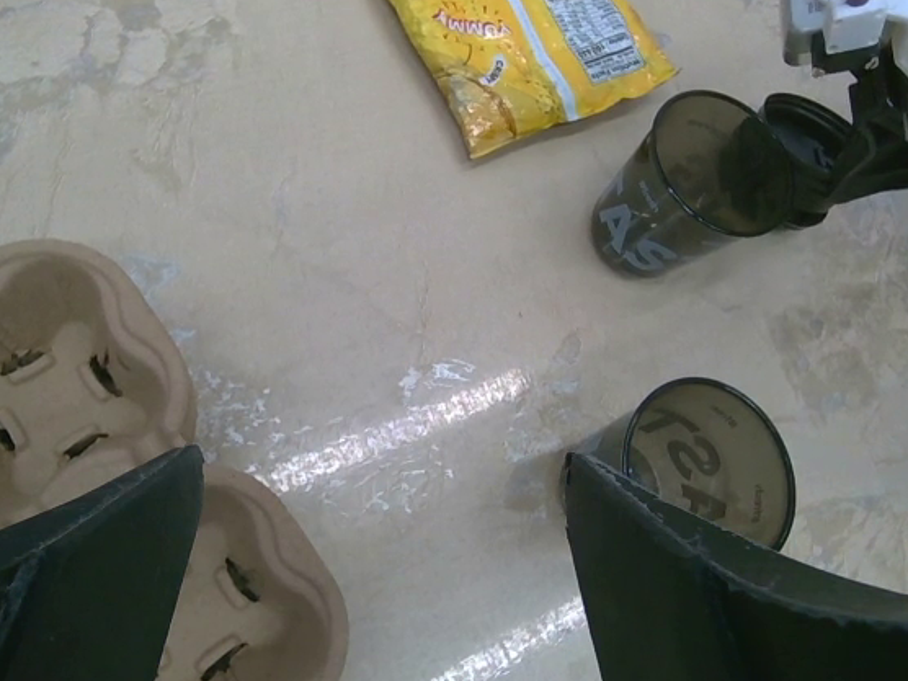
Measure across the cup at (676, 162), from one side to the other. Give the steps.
True size ≈ 7.9 cm
Edges: (658, 115), (711, 251)
Size in pixels = √((711 − 658)² + (251 − 115)²) = 146 px
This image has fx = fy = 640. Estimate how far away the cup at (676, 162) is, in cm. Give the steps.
Distance = focal length × true size ÷ size in pixels = 640 × 7.9 ÷ 146 = 34.6 cm
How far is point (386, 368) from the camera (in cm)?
35.5
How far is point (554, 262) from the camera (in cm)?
40.4
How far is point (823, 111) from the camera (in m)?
0.416
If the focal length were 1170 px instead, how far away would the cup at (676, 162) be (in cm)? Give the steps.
Distance = focal length × true size ÷ size in pixels = 1170 × 7.9 ÷ 146 = 63.3 cm
